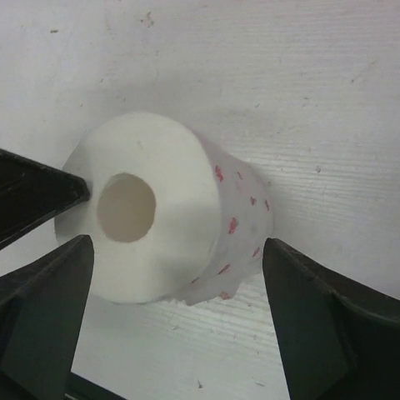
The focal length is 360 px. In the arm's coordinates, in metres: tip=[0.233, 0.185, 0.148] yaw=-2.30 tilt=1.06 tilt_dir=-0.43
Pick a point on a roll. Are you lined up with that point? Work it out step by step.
Roll: pixel (175, 245)
Spot straight below the gripper: (206, 243)
Offset right in the image ≈ -0.016 m
Offset up in the image ≈ -0.001 m
Image right, in the arm's axes = (cos(yaw), sin(yaw)) = (cos(-2.30), sin(-2.30)) = (-0.666, -0.746)
Image up, in the arm's axes = (-sin(yaw), cos(yaw)) = (0.746, -0.666)
Move = offset right · image right + offset up · image up = -0.016 · (-0.666, -0.746) + (-0.001) · (0.746, -0.666) = (0.010, 0.013) m
New position = tip + move = (0.233, 0.185) + (0.010, 0.013) = (0.243, 0.198) m
Distance to move = √(0.010² + 0.013²) = 0.016 m
Lined up (within 0.02 m)? 0.016 < 0.02, so yes
